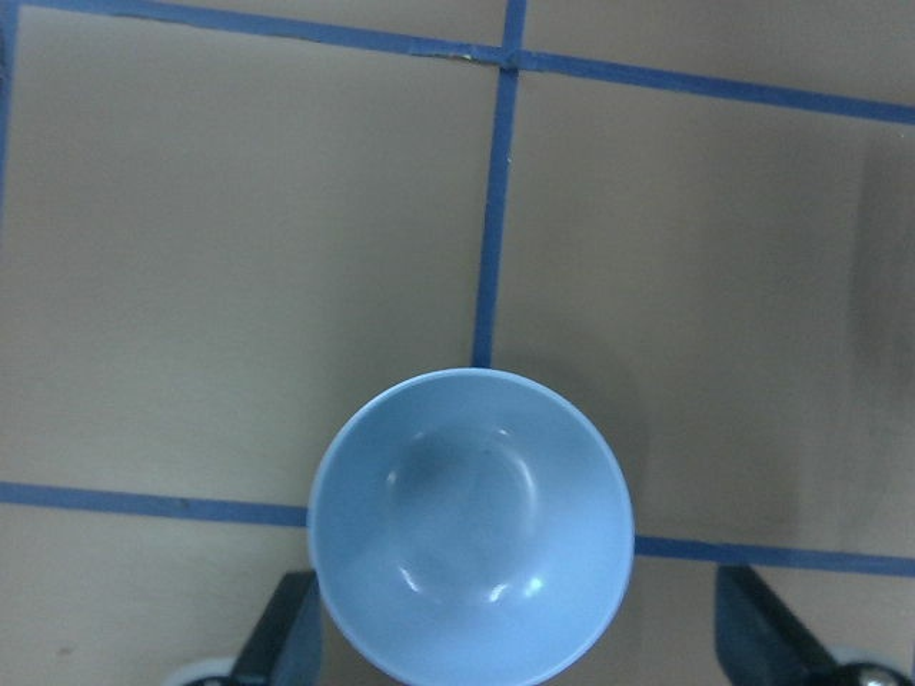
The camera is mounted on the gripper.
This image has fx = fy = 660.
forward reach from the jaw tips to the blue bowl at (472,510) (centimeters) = 15.9
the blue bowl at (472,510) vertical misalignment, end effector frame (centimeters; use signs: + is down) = 4.1
